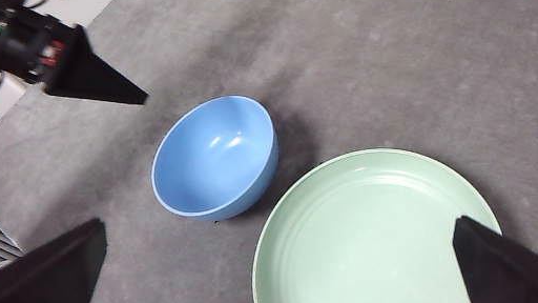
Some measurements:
camera image wise should i go up or down to be aiming at the green plate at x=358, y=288
down
Compared with the jaws, is the green plate on the left or the right?
right
Straight-line distance, gripper fingertips to the blue bowl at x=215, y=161?
40 cm
Would a 9.9 cm advance of the TCP along its approach vector fall short of the green plate?
yes
